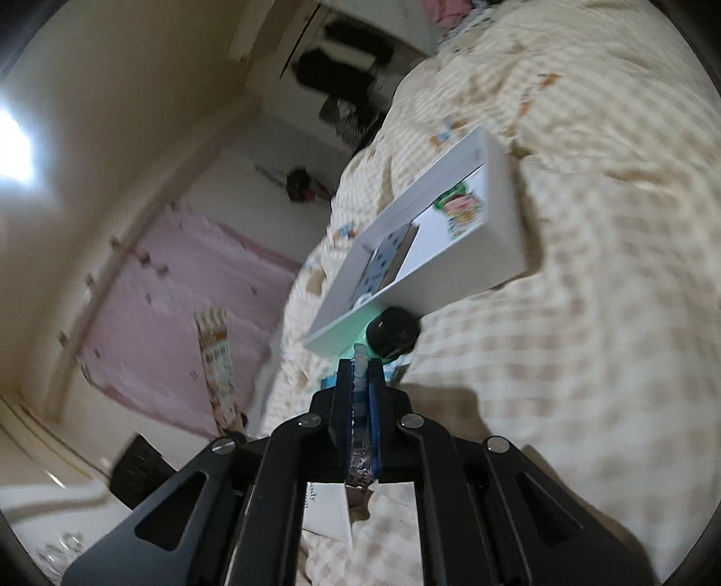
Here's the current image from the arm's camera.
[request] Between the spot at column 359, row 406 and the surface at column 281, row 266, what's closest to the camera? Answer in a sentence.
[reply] I'd say the spot at column 359, row 406.
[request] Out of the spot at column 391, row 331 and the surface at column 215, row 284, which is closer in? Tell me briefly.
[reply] Going with the spot at column 391, row 331.
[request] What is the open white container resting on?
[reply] A checked bedcover
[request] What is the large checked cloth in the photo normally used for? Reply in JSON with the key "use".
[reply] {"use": "covering a bed"}
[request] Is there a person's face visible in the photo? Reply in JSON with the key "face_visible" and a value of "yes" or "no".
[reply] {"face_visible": "no"}
